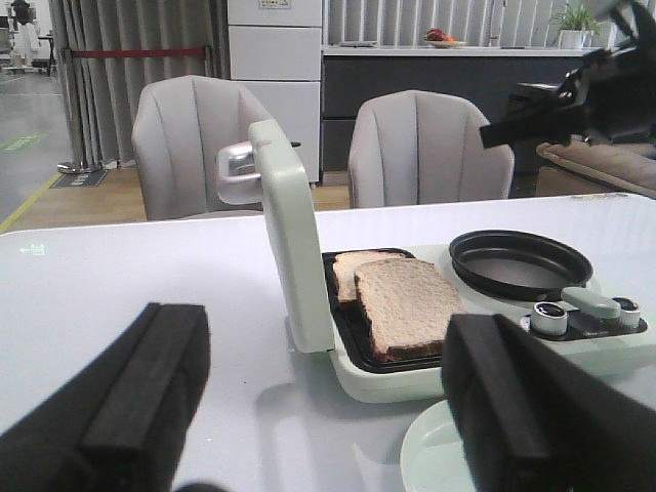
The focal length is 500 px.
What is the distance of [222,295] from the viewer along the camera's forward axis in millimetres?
674

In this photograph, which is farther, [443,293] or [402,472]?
[443,293]

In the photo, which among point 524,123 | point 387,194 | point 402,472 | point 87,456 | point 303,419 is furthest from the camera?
point 387,194

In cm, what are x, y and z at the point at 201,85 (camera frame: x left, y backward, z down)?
(43.4, -171.7, -46.8)

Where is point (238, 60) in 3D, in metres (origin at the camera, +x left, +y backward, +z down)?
(0.563, -3.138, -1.008)

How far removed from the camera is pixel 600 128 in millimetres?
396

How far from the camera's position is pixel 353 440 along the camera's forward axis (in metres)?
0.442

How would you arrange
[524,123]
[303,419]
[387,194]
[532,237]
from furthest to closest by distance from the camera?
[387,194], [532,237], [303,419], [524,123]

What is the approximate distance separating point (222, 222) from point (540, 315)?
59.0cm

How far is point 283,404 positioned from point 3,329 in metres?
0.360

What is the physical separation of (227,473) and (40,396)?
21.7cm

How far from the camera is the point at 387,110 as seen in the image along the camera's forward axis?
4.759 feet

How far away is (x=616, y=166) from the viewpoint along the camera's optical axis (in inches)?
64.08

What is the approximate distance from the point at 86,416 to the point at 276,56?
326.4 centimetres

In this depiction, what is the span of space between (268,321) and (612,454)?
0.567 m

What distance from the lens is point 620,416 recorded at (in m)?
0.072

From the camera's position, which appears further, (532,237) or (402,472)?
(532,237)

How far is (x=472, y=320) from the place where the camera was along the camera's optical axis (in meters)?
0.106

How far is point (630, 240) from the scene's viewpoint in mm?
878

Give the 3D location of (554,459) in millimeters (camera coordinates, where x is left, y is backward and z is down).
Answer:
(-33, -75, 35)

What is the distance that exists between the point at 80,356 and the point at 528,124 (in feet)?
1.665

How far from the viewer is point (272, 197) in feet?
1.136
